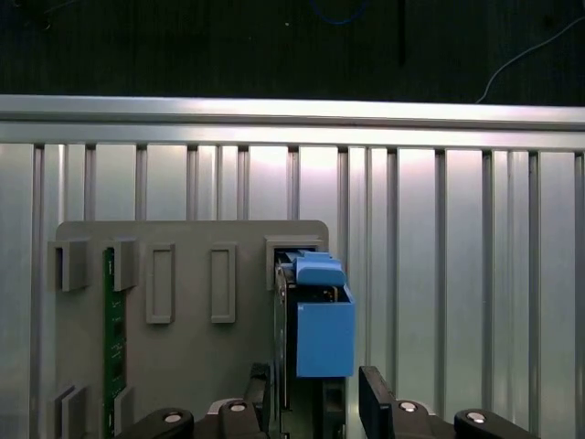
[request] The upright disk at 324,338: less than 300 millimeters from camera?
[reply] Yes.
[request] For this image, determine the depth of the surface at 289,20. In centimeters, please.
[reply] It's about 110 centimeters away.
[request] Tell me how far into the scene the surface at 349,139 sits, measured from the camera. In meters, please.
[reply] Roughly 0.29 meters from the viewpoint.
